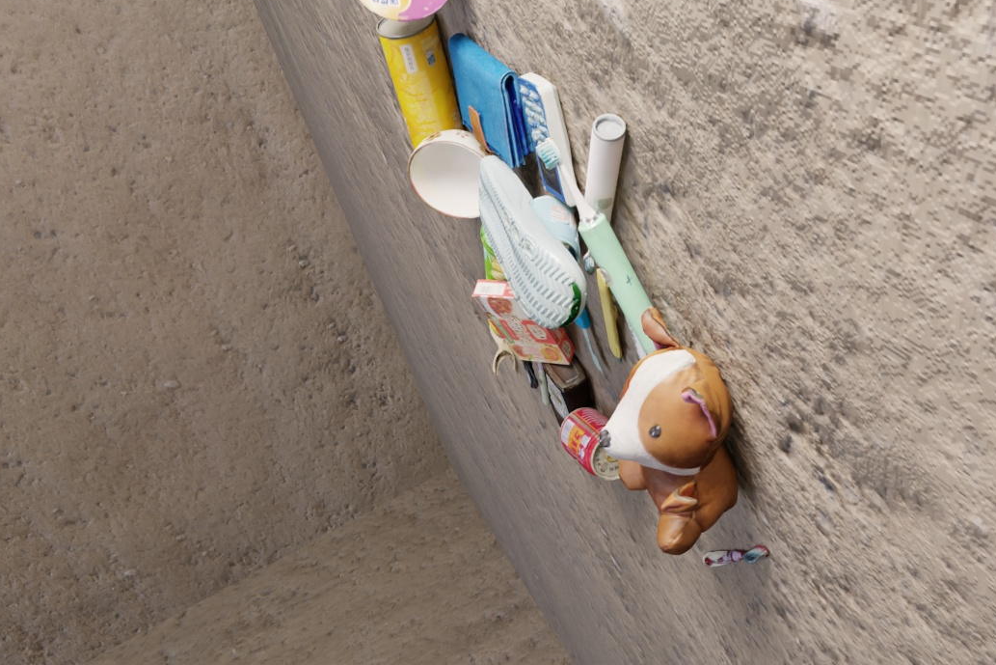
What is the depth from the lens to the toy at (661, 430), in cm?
76.4
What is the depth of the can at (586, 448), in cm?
109.2
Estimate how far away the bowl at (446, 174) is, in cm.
105.4
